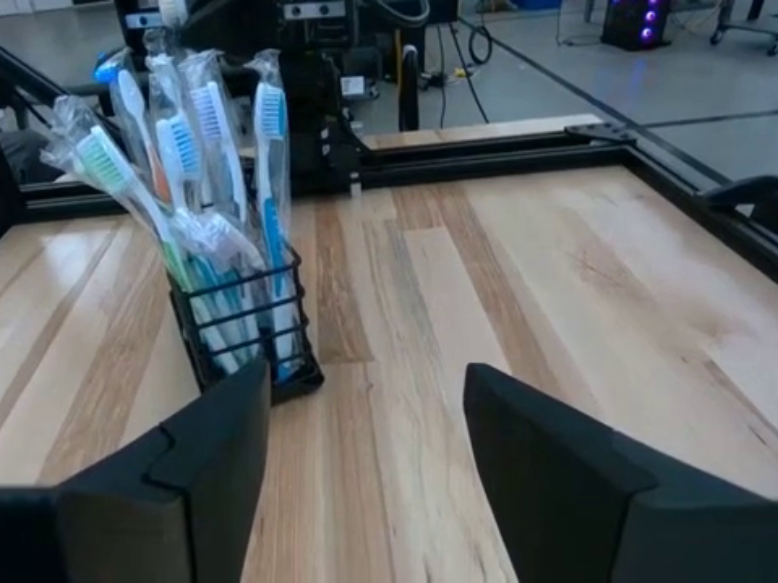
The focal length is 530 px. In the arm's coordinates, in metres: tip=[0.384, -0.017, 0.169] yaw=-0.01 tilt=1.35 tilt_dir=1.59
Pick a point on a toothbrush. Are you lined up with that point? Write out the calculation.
Toothbrush: pixel (269, 110)
Going straight down, the gripper lands: below the picture
Gap right in the picture ≈ -0.039 m
Gap up in the picture ≈ 0.222 m
Picture right, in the arm's axes = (cos(yaw), sin(yaw)) = (cos(-0.01), sin(-0.01)) = (1.000, -0.010)
Picture up, in the arm's axes = (-sin(yaw), cos(yaw)) = (0.010, 1.000)
Move = gap right × picture right + gap up × picture up = -0.039 × (1.000, -0.010) + 0.222 × (0.010, 1.000) = (-0.037, 0.222) m
New position = tip + move = (0.384, -0.017) + (-0.037, 0.222) = (0.347, 0.205) m
Distance to move = √((-0.037)² + 0.222²) = 0.225 m
Lined up (within 0.02 m)? 0.225 ≥ 0.02, so no
